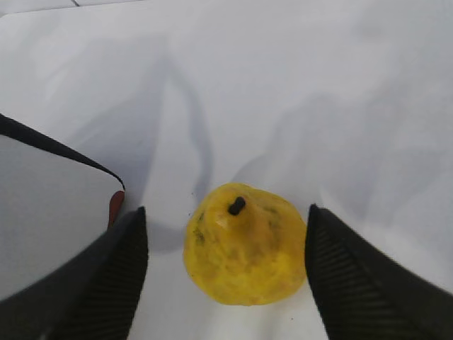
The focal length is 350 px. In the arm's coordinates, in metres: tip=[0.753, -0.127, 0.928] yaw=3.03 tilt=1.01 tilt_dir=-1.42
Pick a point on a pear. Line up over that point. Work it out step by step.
Pear: pixel (244, 244)
Going straight down, the gripper lands at: (269, 265)
Offset right in the picture: about -0.007 m
Offset up in the picture: about 0.005 m
Picture right, in the arm's axes = (cos(yaw), sin(yaw)) = (cos(3.03), sin(3.03)) = (-0.994, 0.111)
Picture up, in the arm's axes = (-sin(yaw), cos(yaw)) = (-0.111, -0.994)
Move = offset right * picture right + offset up * picture up = -0.007 * (-0.994, 0.111) + 0.005 * (-0.111, -0.994) = (0.006, -0.006) m
Target = tip + move = (0.753, -0.127) + (0.006, -0.006) = (0.759, -0.133) m
Distance to move = sqrt(0.006^2 + (-0.006)^2) = 0.008 m
Lined up already (within 0.02 m)? 0.008 < 0.02, so yes
